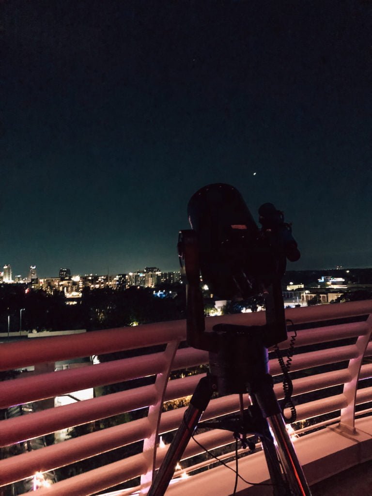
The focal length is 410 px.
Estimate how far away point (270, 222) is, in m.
1.40
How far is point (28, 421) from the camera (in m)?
1.40
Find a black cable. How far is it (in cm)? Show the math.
Position in the image: (287, 378)
Edges: (286, 321), (288, 423)
Span in the image = √((288 - 286)² + (423 - 321)²) = 102 px
Real span ≈ 38.0 cm
Distance from the camera = focal length × real span / span in the image = 410 × 38.0 / 102 = 152.7 cm
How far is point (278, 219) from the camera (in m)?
1.41
